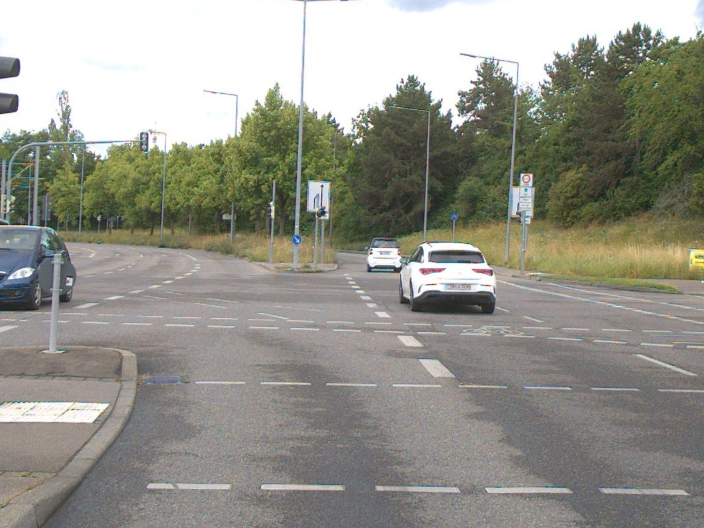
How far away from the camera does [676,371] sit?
38.9 ft

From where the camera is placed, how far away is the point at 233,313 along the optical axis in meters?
19.4

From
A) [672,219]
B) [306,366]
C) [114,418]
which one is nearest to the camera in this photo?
[114,418]

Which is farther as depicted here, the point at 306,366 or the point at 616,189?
the point at 616,189

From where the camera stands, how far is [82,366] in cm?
1043

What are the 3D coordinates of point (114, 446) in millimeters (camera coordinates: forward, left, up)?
(7043, 1688, -1240)

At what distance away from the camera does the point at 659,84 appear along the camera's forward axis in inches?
2310

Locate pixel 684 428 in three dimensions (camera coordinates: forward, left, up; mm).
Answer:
(8105, -2720, -1281)

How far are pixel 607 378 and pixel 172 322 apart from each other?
8.31 m

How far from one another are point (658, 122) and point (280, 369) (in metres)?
57.9

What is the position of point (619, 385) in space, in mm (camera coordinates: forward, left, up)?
(10390, -2806, -1218)

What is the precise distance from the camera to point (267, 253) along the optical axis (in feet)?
180

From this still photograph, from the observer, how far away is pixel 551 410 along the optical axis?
28.8 feet

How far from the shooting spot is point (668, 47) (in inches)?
2681

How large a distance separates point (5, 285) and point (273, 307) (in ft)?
18.1

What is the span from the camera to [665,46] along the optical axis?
2686 inches

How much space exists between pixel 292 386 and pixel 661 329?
9.57 m

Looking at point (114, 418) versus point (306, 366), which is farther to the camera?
point (306, 366)

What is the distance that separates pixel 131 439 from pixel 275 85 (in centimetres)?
5734

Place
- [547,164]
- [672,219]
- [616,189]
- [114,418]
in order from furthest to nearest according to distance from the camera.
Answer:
[547,164]
[616,189]
[672,219]
[114,418]

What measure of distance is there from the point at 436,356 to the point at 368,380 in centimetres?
240

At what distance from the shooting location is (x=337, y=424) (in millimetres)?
8037

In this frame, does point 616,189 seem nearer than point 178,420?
No
